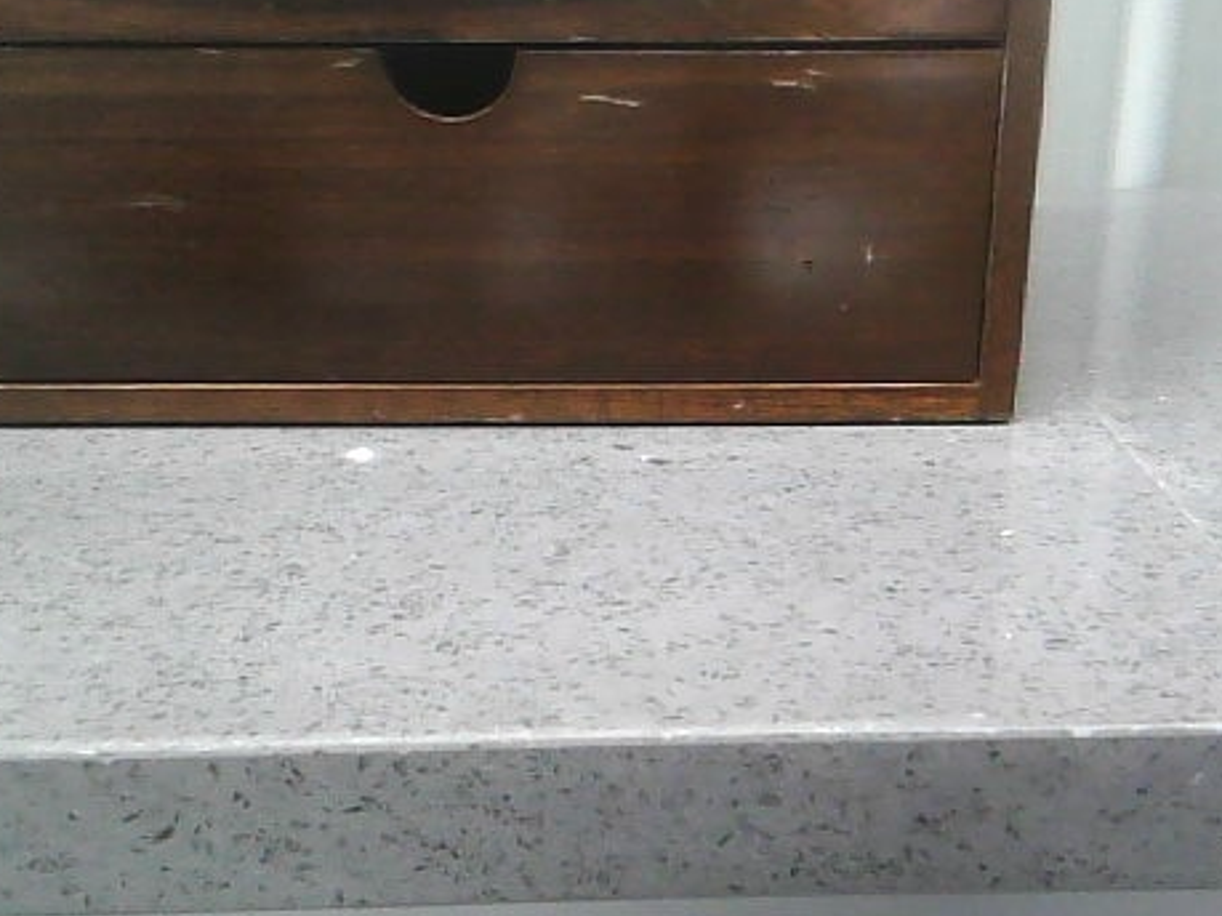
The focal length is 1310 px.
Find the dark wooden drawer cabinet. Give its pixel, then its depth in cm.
(227, 171), 39.2 cm
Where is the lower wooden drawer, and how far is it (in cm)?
(89, 217), 39.7 cm
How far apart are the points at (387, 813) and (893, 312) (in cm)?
22.6
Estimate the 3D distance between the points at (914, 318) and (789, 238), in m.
0.046
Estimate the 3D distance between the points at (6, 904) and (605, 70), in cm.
26.5
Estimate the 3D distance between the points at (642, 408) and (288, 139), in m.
0.132
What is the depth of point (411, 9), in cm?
37.4
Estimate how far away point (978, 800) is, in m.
0.263
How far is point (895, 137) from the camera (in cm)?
38.7
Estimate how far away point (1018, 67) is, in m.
0.380
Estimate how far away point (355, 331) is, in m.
0.408
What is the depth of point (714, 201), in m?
0.394
